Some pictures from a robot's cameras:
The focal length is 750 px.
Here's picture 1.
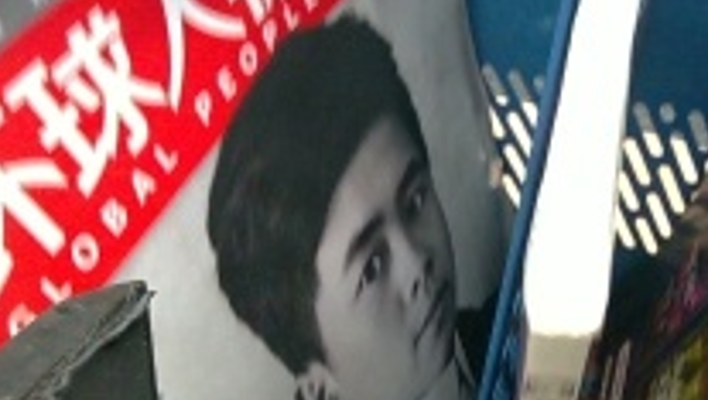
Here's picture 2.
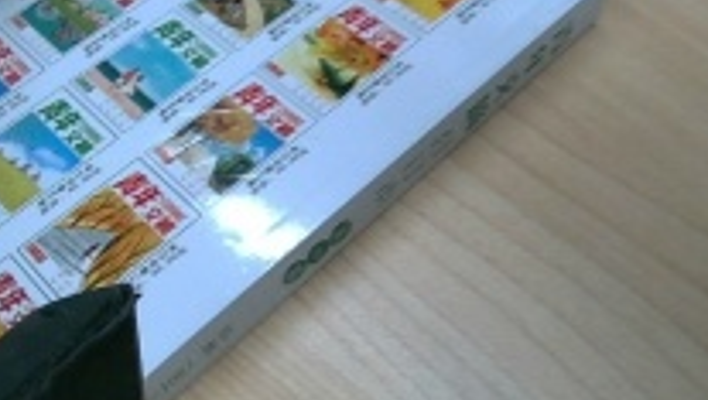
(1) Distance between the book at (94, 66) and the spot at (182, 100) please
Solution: About 1.1 inches.
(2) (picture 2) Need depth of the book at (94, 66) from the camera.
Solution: About 7.8 inches.
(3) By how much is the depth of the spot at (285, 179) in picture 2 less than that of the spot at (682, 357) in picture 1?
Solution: 2.4 inches.
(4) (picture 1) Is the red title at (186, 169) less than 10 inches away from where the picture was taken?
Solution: Yes.
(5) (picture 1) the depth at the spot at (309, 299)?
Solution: About 8.6 inches.
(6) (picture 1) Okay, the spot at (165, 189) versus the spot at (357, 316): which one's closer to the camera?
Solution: The spot at (165, 189).
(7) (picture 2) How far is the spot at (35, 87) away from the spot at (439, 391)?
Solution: About 5.0 inches.
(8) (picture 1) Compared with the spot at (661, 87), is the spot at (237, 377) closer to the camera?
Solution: Yes.
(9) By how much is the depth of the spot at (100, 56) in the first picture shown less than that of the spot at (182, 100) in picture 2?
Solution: 1.2 inches.
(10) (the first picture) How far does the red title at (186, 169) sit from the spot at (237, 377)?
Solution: About 2.2 inches.
